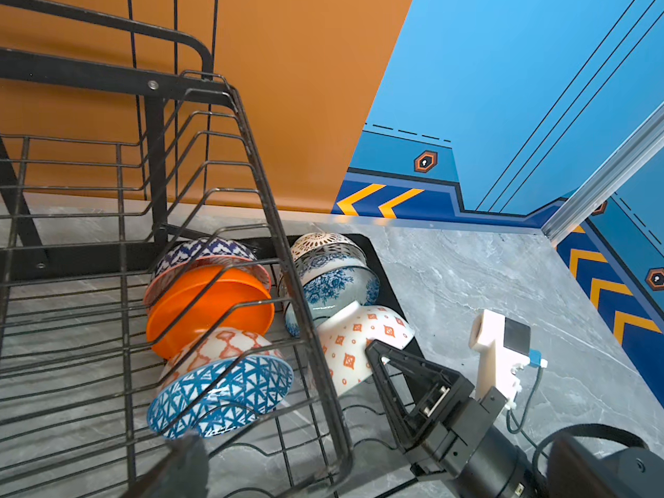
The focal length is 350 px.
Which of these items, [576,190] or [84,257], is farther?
[576,190]

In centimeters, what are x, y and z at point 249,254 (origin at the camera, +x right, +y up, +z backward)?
(-8.0, -0.5, -37.0)

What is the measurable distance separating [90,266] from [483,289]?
1.840ft

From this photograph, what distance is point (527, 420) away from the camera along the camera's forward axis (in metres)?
0.47

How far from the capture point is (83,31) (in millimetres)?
377

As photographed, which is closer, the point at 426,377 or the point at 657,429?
the point at 426,377

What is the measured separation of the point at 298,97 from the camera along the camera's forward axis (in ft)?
1.53

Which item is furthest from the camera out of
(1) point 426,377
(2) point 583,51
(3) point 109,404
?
(2) point 583,51

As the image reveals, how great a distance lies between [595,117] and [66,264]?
80.7cm

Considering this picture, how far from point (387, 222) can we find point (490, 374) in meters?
0.40

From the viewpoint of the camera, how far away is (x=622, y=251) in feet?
2.27

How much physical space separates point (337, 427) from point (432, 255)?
509 mm

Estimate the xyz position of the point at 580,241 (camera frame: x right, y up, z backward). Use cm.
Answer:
(60.2, 1.7, -78.0)

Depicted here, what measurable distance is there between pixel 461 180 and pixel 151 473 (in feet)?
2.17

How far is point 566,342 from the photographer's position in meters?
0.59

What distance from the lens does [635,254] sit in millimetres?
668

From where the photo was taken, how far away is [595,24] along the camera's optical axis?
46.2 cm

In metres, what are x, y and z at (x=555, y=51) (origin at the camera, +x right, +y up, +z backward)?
(0.330, 0.273, -0.483)

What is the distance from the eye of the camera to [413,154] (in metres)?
0.58

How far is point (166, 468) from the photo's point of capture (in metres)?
0.08

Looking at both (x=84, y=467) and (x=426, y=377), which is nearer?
(x=426, y=377)

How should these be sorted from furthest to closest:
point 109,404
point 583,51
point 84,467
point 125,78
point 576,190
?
1. point 576,190
2. point 583,51
3. point 109,404
4. point 84,467
5. point 125,78

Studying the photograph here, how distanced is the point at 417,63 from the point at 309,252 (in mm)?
280
